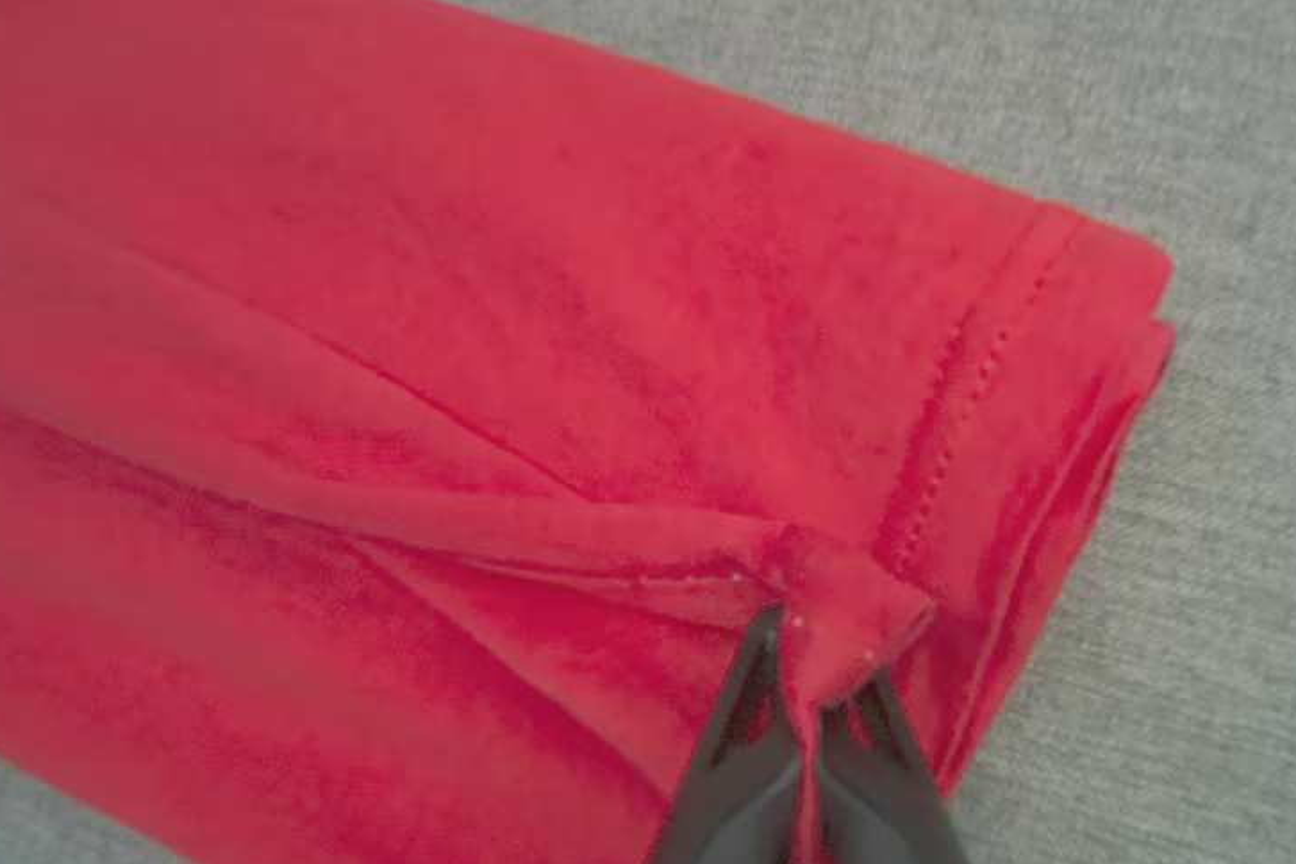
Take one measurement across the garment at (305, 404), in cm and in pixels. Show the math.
True size ≈ 13.2 cm
Endpoints: (155, 835), (445, 6)
Size in the image = √((445 - 155)² + (835 - 6)²) = 878 px
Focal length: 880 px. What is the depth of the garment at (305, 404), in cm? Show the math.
Depth = focal length × true size / size in the image = 880 × 13.2 / 878 = 13.2 cm
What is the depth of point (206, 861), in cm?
12.9
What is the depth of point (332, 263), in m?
0.128
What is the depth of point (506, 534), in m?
0.115
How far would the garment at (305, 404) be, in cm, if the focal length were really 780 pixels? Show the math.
Depth = focal length × true size / size in the image = 780 × 13.2 / 878 = 11.7 cm
